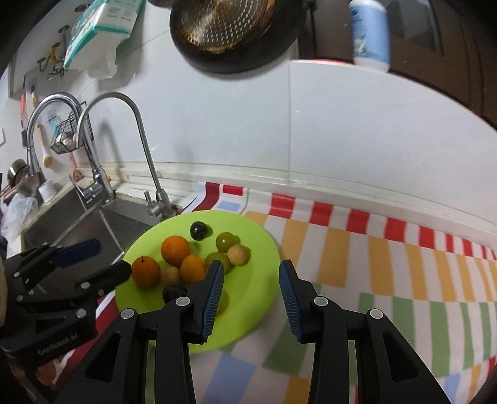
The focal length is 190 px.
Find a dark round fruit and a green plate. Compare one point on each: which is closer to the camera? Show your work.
Dark round fruit: pixel (199, 230), depth: about 26.5 cm
Green plate: pixel (251, 288), depth: about 20.2 cm
Comparison: 20.2 < 26.5
Closer: green plate
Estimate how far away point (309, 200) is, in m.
0.310
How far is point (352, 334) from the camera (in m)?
0.062
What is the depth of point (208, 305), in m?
0.078
